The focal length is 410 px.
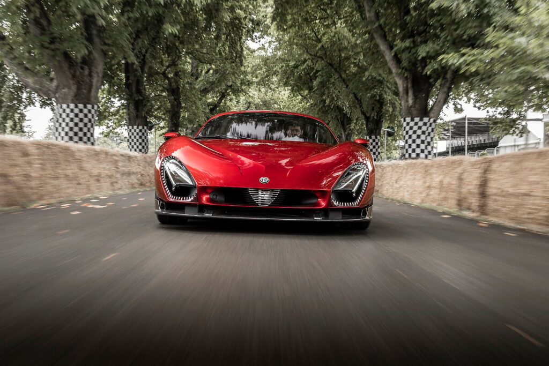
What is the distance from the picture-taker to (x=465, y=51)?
11.3 metres

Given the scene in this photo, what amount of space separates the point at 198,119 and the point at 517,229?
81.7 feet

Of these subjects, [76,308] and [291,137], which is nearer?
[76,308]

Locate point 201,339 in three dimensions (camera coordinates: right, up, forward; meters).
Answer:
(-0.29, -0.62, 1.62)

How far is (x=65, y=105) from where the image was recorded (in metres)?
12.2

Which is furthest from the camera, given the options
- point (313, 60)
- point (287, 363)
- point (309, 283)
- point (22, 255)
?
point (313, 60)

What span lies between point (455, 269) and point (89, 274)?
252 centimetres

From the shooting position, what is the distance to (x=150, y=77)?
2255 cm

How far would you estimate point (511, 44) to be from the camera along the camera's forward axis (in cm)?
1004

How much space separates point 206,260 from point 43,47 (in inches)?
438

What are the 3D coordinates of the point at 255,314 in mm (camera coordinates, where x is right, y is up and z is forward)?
(-89, -616, 1925)

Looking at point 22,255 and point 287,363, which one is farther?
point 22,255

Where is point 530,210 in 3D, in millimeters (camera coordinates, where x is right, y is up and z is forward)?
(3559, -380, 5727)

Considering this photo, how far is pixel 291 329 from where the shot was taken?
68.8 inches

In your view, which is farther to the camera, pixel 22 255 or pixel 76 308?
pixel 22 255

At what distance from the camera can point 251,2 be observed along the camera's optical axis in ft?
65.5

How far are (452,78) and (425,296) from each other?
13.2 m

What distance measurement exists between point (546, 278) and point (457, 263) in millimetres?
584

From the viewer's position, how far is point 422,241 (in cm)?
416

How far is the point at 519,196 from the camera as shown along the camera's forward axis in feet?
19.5

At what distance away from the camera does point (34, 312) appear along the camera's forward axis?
1875 mm

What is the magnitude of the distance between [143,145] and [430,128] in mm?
14296

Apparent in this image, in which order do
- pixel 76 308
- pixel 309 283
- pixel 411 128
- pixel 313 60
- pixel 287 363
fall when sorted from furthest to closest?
pixel 313 60, pixel 411 128, pixel 309 283, pixel 76 308, pixel 287 363
